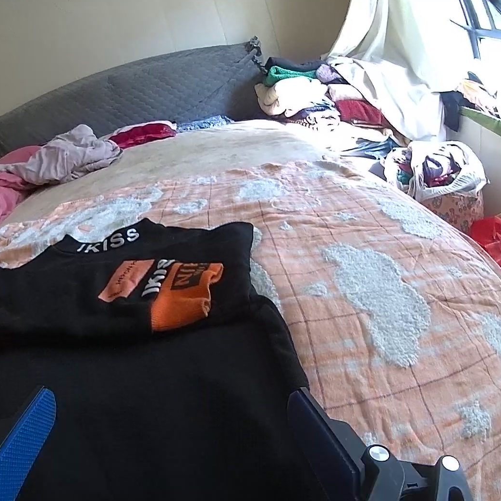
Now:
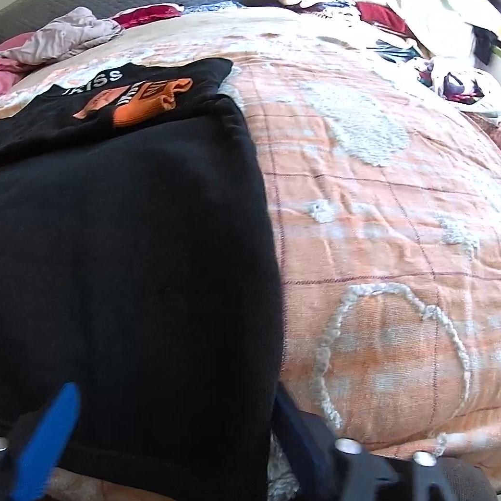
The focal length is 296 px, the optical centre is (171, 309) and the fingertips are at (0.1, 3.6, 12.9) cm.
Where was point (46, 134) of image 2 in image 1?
[74, 326]
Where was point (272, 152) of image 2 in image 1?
[321, 380]
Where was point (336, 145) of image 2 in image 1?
[374, 353]
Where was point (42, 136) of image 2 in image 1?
[70, 327]
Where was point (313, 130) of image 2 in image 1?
[353, 339]
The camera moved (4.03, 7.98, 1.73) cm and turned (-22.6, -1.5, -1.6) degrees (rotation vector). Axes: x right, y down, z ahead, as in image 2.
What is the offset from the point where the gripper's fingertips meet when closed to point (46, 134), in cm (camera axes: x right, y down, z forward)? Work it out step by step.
Match in image 1: (74, 326)
Lens distortion: too large to triangulate
Depth by eye: about 22.7 cm
Right of the camera: about -11.9 cm
Down from the camera: about -16.6 cm
Offset = (right, down, depth) - fingertips = (-11.9, -16.6, 22.7) - (0.1, 3.6, 12.9) = (-12.0, -20.2, 9.8) cm
Would the fingertips close on that exact spot? no
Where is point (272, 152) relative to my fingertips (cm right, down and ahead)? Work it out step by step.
Match in image 1: (321, 380)
Lens distortion: too large to triangulate
Depth by eye: about 16.5 cm
Right of the camera: about 6.6 cm
Down from the camera: about -10.2 cm
Offset = (right, down, depth) - fingertips = (6.6, -10.2, 16.5) - (0.1, 3.6, 12.9) = (6.5, -13.8, 3.6) cm
Would the fingertips close on that exact spot? no
